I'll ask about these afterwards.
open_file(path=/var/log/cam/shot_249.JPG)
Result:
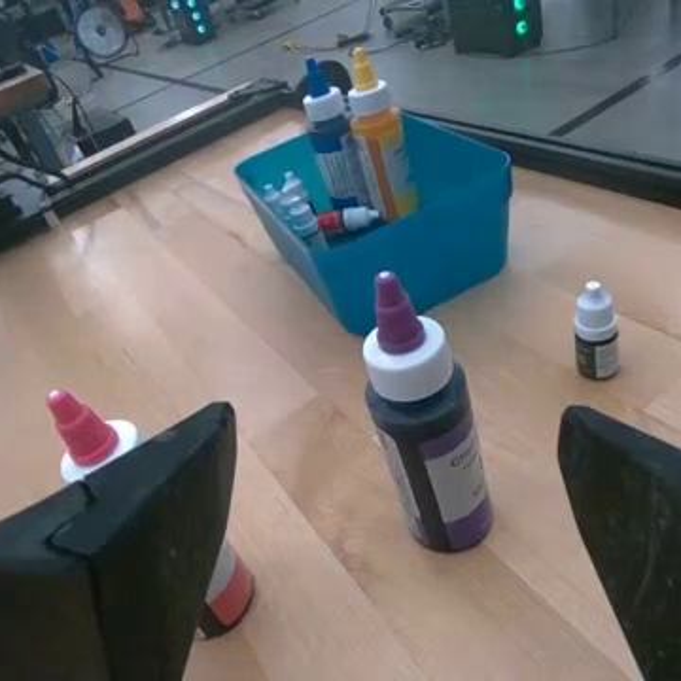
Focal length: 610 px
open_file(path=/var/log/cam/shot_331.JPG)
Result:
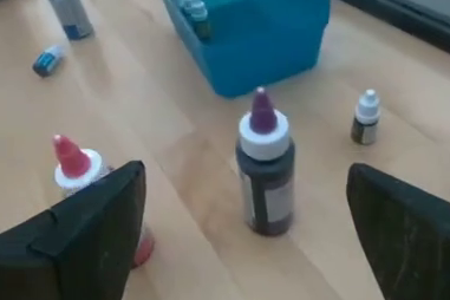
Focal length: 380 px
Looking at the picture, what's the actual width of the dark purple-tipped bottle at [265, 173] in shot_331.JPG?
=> 0.033 metres
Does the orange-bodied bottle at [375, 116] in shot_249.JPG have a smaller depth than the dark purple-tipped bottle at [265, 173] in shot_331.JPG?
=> Nope
